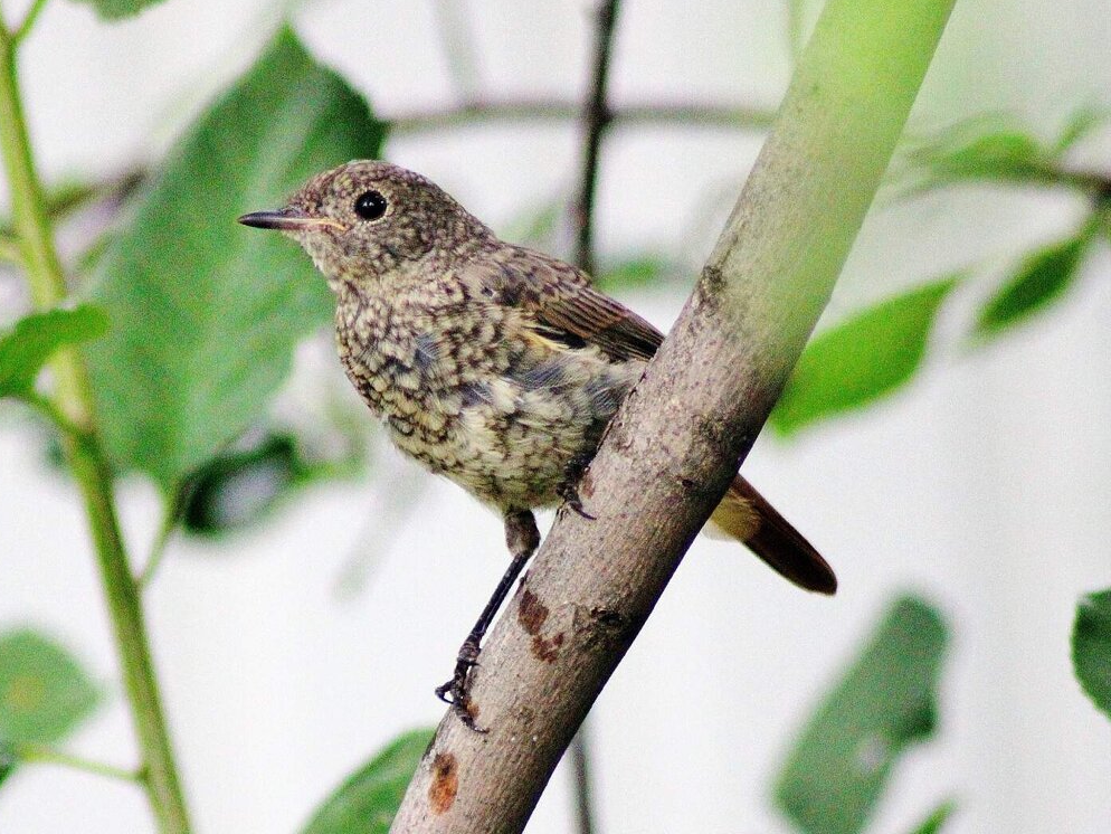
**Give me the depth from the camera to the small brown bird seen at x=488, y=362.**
Around 0.438 m.

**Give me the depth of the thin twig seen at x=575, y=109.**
Around 0.521 m.

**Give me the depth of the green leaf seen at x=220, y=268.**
Around 0.433 m.

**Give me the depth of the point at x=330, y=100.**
Around 0.431 m.

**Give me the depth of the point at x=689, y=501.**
Around 0.321 m.

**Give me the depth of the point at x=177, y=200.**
Around 0.437 m.

